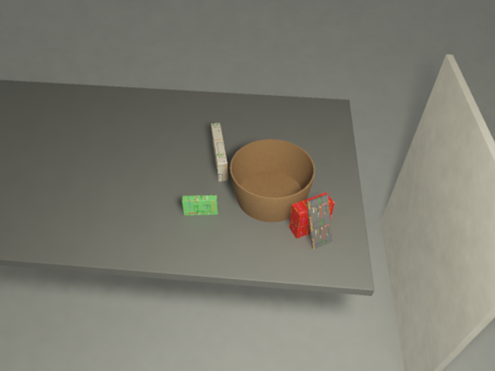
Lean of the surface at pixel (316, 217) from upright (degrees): 24 deg
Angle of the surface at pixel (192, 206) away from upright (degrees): 0 deg
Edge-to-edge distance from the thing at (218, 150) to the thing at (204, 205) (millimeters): 100 mm
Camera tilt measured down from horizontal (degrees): 47 deg
